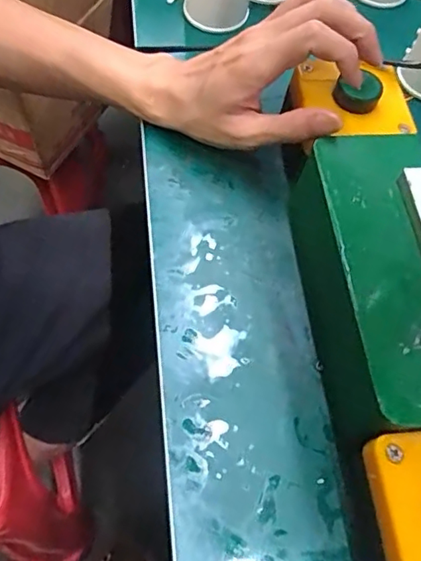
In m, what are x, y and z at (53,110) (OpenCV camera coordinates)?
(-0.183, -0.198, 0.585)

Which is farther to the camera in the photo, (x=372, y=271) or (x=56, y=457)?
(x=56, y=457)

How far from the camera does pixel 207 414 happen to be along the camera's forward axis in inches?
11.83

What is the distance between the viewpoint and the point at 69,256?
542mm

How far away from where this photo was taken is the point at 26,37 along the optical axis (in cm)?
34.8

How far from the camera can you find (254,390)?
0.306 metres

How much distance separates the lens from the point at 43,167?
2.080ft

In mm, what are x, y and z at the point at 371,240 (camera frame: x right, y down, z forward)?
(85, -23, 283)

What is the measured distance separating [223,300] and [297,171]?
11.4cm

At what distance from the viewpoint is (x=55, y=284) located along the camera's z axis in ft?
1.700

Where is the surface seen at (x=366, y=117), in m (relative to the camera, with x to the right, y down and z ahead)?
(0.099, -0.104, 0.328)

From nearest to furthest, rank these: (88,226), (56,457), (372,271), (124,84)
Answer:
(372,271), (124,84), (88,226), (56,457)

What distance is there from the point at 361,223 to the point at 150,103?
16.3 centimetres

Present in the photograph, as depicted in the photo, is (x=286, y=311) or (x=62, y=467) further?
(x=62, y=467)

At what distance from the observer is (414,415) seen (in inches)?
9.88

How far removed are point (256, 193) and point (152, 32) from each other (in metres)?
0.192

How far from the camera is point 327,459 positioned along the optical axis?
0.972 feet

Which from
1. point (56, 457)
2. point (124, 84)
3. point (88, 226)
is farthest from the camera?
point (56, 457)

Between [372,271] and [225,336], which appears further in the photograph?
[225,336]

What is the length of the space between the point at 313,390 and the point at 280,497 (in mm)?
58

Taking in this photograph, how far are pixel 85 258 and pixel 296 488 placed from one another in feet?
1.093

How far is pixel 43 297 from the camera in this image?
507 mm

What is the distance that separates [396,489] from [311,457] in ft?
0.183
